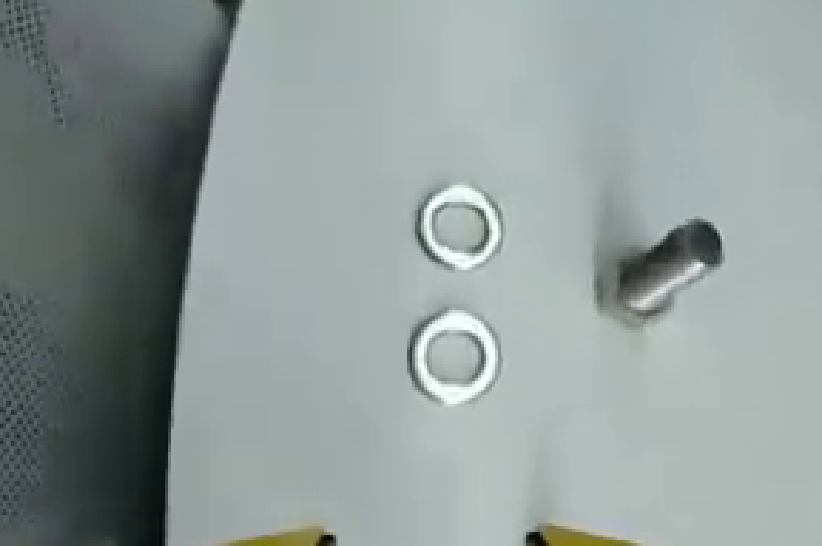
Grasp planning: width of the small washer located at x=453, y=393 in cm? 3.5
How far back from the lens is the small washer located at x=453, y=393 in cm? 22.8
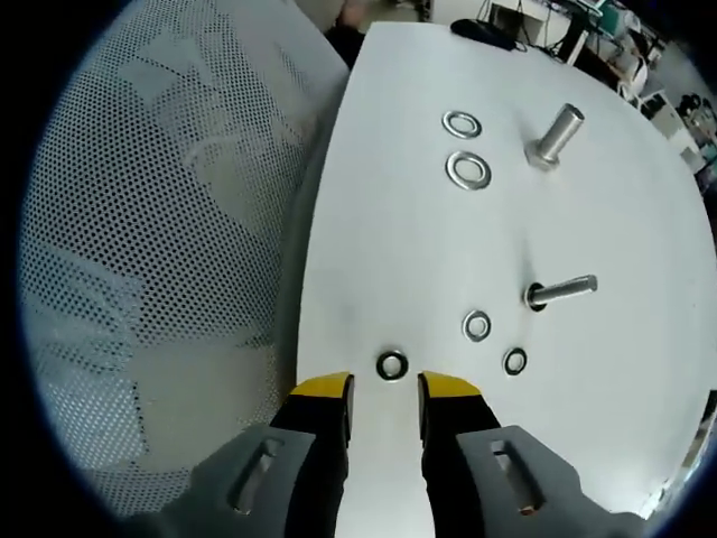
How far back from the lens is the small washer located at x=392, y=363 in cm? 13.6
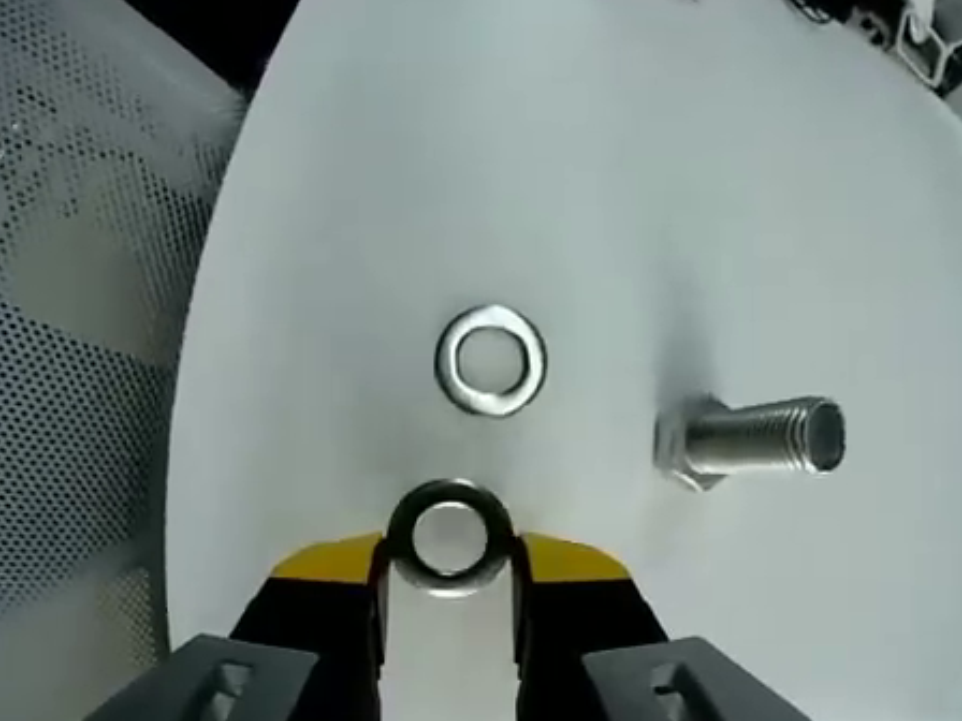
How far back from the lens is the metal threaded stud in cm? 11.2
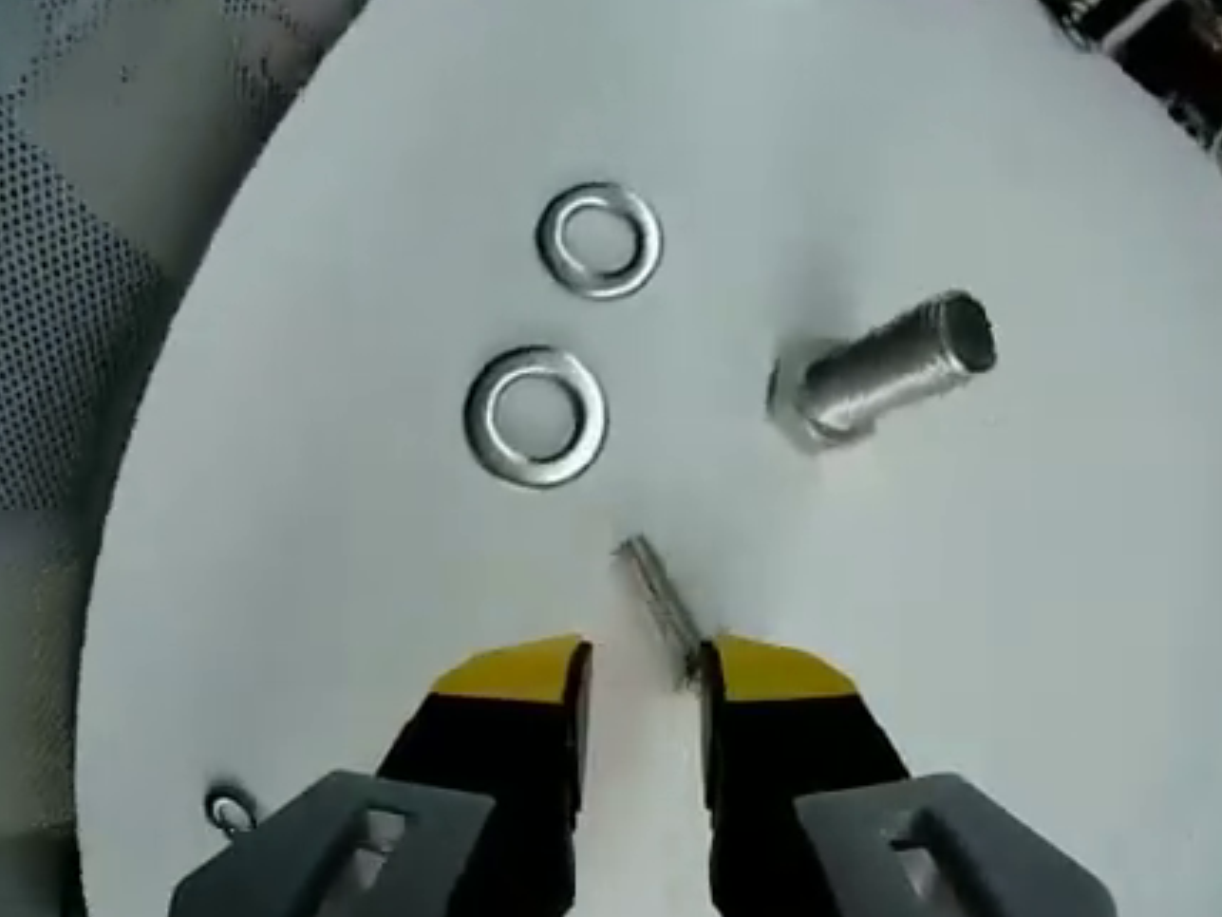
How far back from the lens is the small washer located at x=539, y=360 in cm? 15.7
